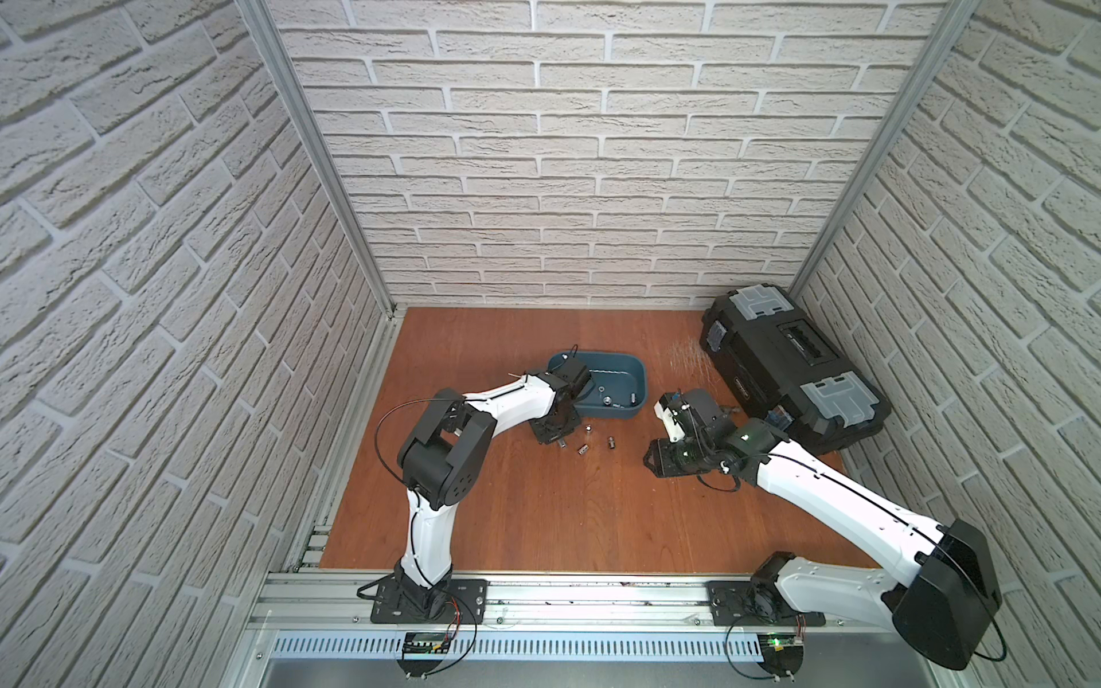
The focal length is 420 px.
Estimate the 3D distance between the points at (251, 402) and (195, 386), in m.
0.12
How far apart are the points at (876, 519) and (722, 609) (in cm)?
40.7
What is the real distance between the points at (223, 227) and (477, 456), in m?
0.55
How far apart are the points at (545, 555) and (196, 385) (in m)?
0.65
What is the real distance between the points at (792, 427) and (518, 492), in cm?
58.4
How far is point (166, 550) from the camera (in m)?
0.57
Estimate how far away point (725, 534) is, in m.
0.84
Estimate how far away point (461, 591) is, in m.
0.76
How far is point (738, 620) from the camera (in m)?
0.74
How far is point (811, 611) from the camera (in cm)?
60.8
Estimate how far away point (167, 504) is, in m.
0.57
